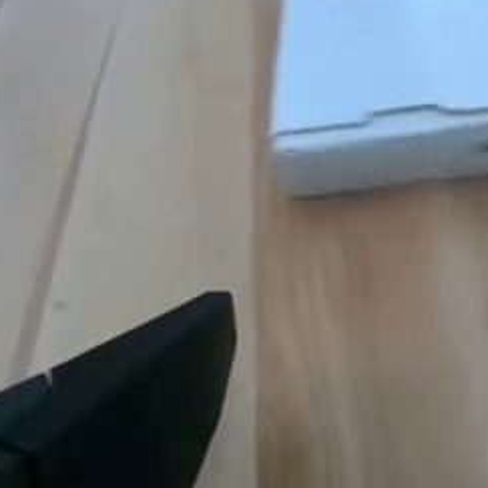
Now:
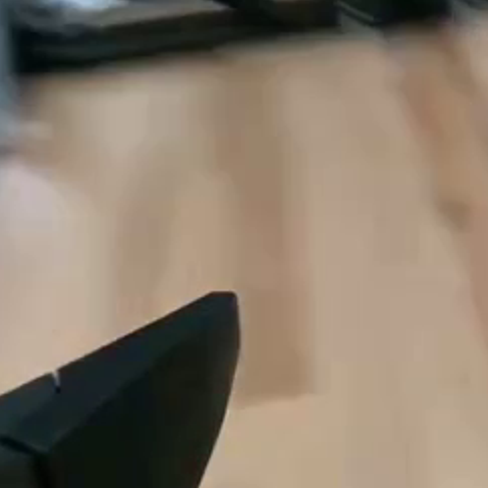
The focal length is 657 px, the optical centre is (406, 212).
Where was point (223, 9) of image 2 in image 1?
out of view
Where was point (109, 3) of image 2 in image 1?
out of view
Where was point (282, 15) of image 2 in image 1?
out of view
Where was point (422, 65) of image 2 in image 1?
out of view
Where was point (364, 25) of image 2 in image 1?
out of view
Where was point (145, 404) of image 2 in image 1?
on the gripper
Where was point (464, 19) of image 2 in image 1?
out of view
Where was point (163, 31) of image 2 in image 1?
out of view
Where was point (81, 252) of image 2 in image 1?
out of view
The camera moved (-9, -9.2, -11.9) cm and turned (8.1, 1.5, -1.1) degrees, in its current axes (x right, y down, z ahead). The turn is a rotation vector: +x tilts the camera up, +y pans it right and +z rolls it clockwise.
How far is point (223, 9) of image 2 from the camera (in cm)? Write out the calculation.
Match in image 1: out of view, so can't triangulate
Depth: about 61.4 cm
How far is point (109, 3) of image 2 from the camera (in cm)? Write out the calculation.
Match in image 1: out of view, so can't triangulate
Depth: about 65.8 cm
